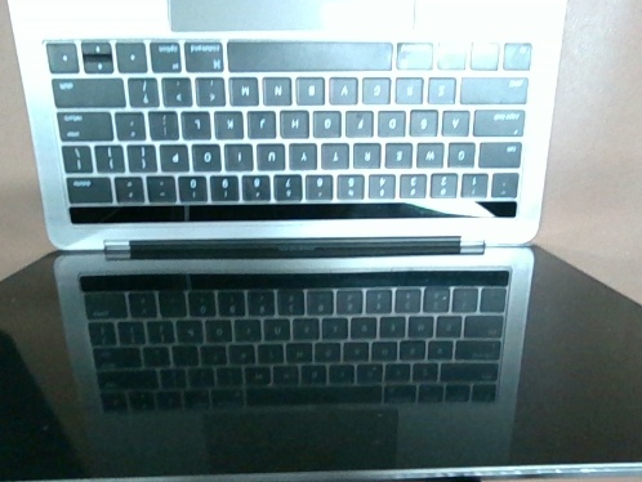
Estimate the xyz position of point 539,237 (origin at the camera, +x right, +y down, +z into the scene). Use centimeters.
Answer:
(14.0, -0.2, 32.2)

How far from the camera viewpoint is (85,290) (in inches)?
9.69

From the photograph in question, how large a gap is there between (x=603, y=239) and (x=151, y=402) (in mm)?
295

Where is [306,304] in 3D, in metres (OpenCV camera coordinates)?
(-0.007, 0.030, 0.231)

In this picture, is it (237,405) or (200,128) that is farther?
(200,128)

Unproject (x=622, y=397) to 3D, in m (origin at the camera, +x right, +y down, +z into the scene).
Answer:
(0.095, 0.050, 0.157)

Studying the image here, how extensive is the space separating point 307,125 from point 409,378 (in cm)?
16.9

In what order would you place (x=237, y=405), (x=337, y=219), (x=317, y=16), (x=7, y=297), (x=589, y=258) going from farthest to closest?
(x=589, y=258)
(x=337, y=219)
(x=317, y=16)
(x=7, y=297)
(x=237, y=405)

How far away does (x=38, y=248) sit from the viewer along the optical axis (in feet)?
1.01

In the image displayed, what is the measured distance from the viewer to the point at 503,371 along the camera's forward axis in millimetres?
174

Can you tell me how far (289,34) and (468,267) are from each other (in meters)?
0.16

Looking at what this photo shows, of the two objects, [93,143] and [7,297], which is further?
[93,143]

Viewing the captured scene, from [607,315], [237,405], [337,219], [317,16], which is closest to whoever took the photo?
[237,405]

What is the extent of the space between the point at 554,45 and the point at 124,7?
23.9 centimetres

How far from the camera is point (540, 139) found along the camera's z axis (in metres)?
0.30

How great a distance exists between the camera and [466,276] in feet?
0.88

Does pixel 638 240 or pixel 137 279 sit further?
pixel 638 240

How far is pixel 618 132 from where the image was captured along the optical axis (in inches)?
12.06

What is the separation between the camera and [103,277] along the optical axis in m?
0.26

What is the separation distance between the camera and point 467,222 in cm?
31.1

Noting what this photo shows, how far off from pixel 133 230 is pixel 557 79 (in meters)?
0.27

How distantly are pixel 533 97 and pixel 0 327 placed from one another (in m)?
0.30

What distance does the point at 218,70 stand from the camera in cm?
27.9
